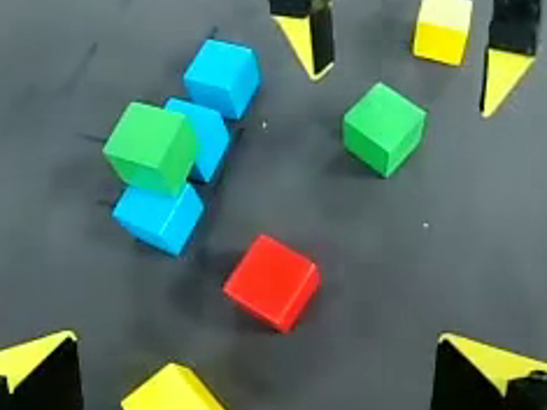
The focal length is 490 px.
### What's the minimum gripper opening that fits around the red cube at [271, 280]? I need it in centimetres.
3.3

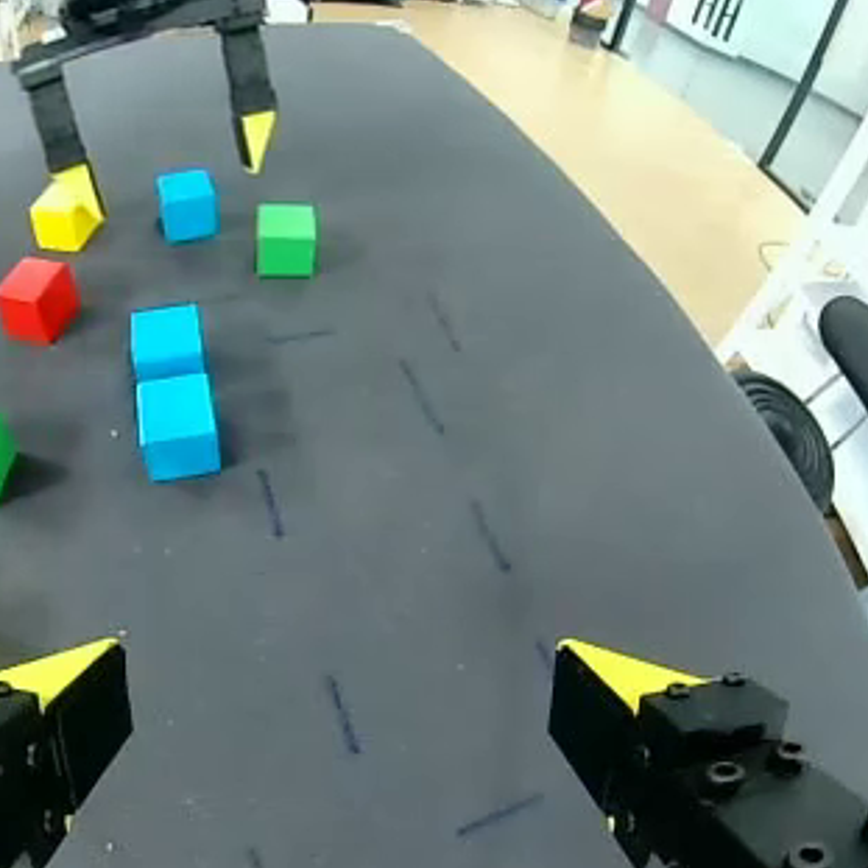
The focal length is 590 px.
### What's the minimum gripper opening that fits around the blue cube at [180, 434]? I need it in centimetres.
2.9

